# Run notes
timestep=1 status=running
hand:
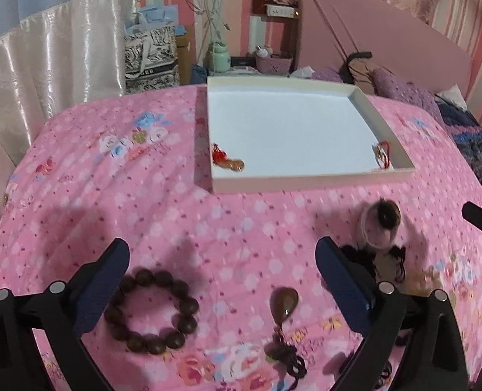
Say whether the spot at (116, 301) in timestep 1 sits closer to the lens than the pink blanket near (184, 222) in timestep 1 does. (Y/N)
Y.
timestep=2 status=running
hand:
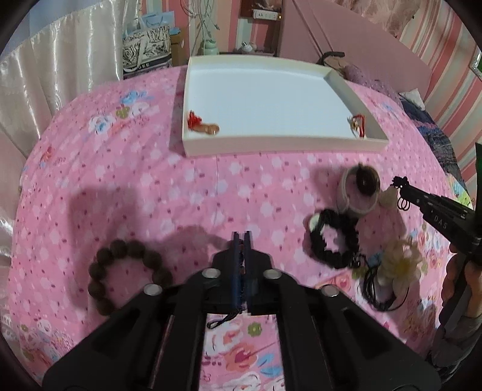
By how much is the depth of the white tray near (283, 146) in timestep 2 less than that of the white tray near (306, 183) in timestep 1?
5.8 centimetres.
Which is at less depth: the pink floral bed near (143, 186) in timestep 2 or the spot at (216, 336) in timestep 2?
The spot at (216, 336) in timestep 2.
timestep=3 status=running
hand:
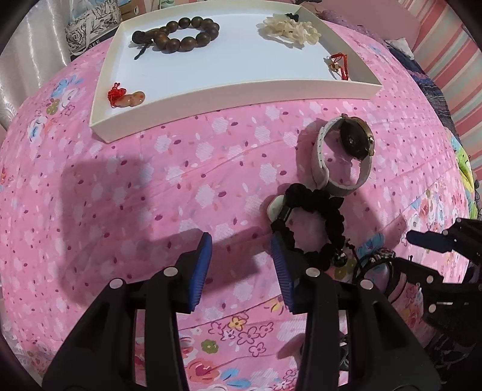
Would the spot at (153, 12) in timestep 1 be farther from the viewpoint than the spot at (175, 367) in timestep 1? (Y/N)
Y.
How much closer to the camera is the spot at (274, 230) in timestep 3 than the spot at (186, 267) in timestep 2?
2.8 centimetres.
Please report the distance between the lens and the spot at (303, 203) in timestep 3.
13.6 centimetres.
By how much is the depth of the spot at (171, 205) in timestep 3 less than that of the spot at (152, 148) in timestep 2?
8.0 centimetres.
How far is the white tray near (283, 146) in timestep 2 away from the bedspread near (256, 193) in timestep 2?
7.1 centimetres.
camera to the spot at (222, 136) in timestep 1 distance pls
34.1 centimetres.
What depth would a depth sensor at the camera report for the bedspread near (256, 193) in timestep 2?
20.5 centimetres.
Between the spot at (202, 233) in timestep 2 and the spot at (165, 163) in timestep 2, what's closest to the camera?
The spot at (202, 233) in timestep 2.
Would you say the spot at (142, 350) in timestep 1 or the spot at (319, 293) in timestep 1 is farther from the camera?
The spot at (319, 293) in timestep 1.
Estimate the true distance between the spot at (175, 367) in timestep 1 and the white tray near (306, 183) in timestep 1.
25.8 centimetres.
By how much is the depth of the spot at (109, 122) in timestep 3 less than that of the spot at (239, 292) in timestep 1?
10.3 centimetres.
